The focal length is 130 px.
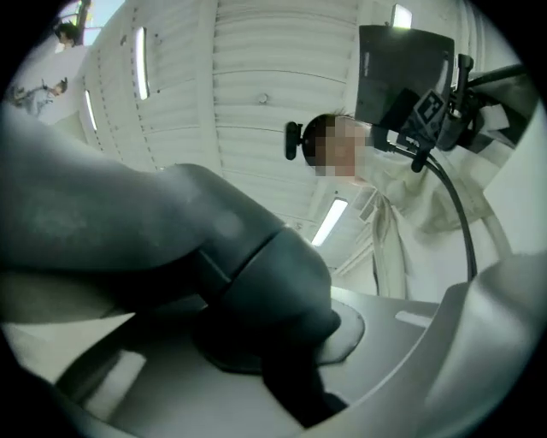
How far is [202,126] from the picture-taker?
1377mm

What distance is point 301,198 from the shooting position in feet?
6.976

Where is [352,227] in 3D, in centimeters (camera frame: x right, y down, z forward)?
(154.9, 19.4, 225.2)

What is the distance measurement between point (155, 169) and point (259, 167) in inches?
103.10

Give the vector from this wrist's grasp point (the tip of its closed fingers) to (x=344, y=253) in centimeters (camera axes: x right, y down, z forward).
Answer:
(173.3, 83.7, 272.6)

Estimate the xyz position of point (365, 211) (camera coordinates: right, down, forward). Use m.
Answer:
(1.576, -0.091, 1.907)

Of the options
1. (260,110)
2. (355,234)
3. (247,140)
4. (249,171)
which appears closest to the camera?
(260,110)

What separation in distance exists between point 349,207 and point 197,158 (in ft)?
9.005

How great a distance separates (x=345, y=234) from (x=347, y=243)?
0.300 m

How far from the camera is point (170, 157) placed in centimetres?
204.6

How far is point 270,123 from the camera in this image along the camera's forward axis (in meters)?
1.417

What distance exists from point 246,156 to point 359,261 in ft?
10.198

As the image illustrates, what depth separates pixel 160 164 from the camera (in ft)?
7.235

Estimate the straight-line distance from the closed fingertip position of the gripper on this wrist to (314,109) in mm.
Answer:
1752

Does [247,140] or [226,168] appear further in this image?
[226,168]

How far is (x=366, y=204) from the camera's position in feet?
6.040

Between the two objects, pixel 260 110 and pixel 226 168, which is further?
pixel 226 168

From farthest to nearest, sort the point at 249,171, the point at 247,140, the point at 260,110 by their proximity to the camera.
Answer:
the point at 249,171, the point at 247,140, the point at 260,110

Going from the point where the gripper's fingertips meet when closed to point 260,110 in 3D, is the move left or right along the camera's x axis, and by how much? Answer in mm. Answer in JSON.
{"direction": "left", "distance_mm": 157}

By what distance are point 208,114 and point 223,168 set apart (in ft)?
2.940

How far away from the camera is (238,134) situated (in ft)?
5.220

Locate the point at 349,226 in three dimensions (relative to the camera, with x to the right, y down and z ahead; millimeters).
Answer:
(1473, 176, 2257)

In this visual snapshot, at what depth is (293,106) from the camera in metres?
1.217

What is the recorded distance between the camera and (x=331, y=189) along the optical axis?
1.845 metres

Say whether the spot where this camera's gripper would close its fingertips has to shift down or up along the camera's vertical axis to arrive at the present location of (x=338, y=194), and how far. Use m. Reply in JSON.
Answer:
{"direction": "up", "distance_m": 0.406}

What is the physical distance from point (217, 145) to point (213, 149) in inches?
3.63

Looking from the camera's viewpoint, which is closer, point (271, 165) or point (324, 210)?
point (271, 165)
